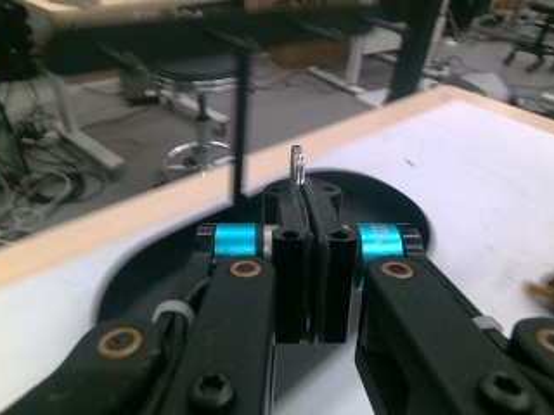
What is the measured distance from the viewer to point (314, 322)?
0.293ft

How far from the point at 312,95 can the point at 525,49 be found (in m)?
2.025

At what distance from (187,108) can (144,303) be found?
5.873 ft

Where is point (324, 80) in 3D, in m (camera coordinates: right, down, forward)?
(0.316, -0.853, 2.528)

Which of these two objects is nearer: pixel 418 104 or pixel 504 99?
pixel 418 104

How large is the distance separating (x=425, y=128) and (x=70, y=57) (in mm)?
504

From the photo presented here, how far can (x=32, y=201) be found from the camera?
132.2 centimetres

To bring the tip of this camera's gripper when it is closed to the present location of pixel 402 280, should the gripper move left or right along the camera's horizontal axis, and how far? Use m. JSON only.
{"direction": "right", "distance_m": 0.017}

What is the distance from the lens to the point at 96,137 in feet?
5.653

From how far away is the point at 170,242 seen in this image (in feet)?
1.020

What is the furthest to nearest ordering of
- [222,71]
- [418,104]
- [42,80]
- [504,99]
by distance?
[42,80]
[504,99]
[222,71]
[418,104]

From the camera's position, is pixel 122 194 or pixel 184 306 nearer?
pixel 184 306

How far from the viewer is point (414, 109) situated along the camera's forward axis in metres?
0.643

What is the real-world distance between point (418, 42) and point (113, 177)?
1.240m

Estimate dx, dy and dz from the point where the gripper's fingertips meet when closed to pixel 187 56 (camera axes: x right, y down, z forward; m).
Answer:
(-0.057, -0.094, 0.099)

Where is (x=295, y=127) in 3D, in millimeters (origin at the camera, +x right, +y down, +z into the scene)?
(93, -421, 1974)

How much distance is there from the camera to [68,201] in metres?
1.345

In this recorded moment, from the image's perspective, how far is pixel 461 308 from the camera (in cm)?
6.3

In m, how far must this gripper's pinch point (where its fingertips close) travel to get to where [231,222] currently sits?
0.227

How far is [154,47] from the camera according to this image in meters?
0.198

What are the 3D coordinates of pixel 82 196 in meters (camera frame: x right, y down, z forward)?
(-0.727, -0.042, 1.375)

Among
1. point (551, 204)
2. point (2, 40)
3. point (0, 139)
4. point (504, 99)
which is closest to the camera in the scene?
point (551, 204)

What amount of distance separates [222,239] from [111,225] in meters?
0.323

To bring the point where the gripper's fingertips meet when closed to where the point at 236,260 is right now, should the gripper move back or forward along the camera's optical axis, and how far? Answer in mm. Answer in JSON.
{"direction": "back", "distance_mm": 38}

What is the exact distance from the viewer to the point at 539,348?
5.5 cm

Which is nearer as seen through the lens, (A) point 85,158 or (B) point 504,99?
(A) point 85,158

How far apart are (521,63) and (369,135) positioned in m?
3.376
